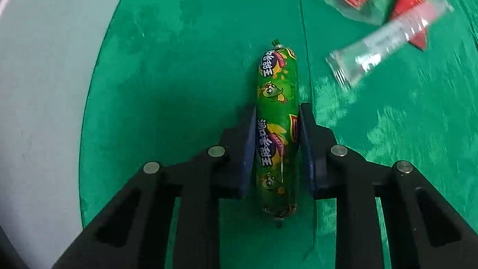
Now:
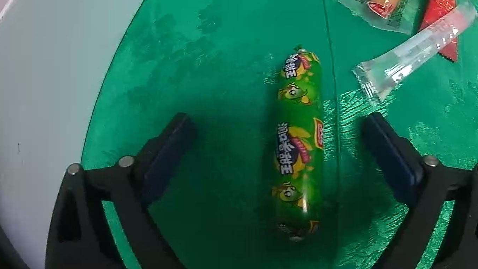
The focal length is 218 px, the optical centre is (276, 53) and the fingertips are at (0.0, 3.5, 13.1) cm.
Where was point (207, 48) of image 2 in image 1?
[190, 39]
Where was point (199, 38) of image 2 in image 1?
[181, 29]
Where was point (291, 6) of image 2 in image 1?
out of view
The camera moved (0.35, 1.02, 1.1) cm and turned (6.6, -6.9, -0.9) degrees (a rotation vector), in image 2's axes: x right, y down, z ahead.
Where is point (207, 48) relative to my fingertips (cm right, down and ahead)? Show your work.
Match in image 1: (190, 39)
Lens distortion: small
Without the rotation = (190, 39) rotated by (-6.6, 6.9, 0.9) degrees = (219, 63)
Shift in y = 63 - 48 = 15 px
Pixels from centre = 63 - 53 = 10 px
Depth = (focal length * move down - pixels from centre * move ahead) / shift = (218 * 1.02 - 10 * 1.1) / 15 = (222.36 - 11) / 15 = 211.36 / 15 = 14.1 cm
Right of the camera: about -4.6 cm
Down from the camera: about -0.4 cm
From the fingertips = (right, down, depth) - fingertips = (-4.6, -0.4, 14.1) - (0.0, 3.5, 13.1) = (-4.6, -3.9, 1.0) cm
If I closed now, would that point be between the fingertips? no
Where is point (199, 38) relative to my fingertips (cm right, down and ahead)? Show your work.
Match in image 1: (181, 29)
Lens distortion: too large to triangulate
Depth: about 15.2 cm
Right of the camera: about -5.6 cm
Down from the camera: about -1.1 cm
From the fingertips = (right, down, depth) - fingertips = (-5.6, -1.1, 15.2) - (0.0, 3.5, 13.1) = (-5.6, -4.6, 2.1) cm
If I closed now, would that point be between the fingertips? no
